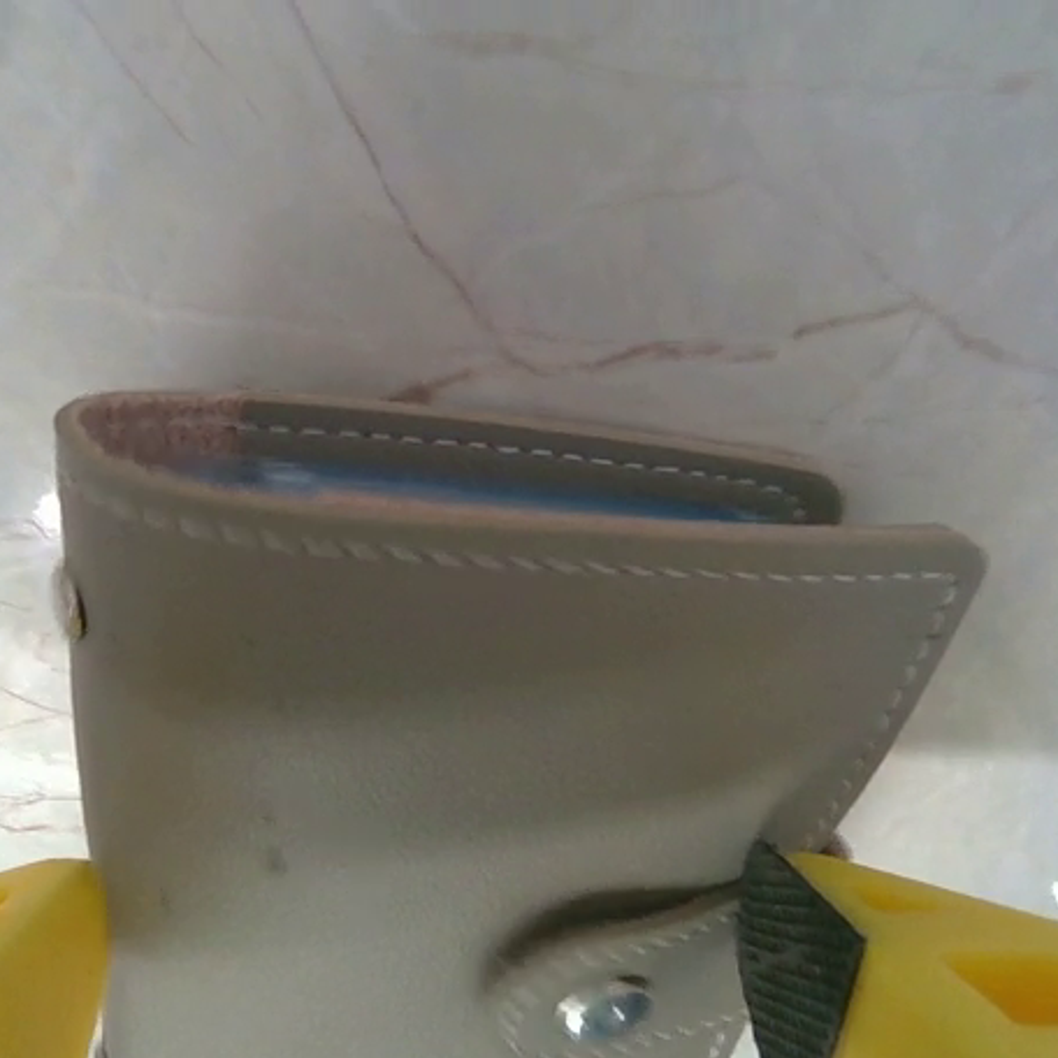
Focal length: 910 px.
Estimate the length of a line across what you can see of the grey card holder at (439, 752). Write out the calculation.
Physical size ~ 7.6 cm
Edge pixels: (80, 754), (885, 754)
Apparent size = 885 - 80 = 805 px
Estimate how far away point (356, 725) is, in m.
0.075
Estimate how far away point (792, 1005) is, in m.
0.081
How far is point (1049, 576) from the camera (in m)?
0.090
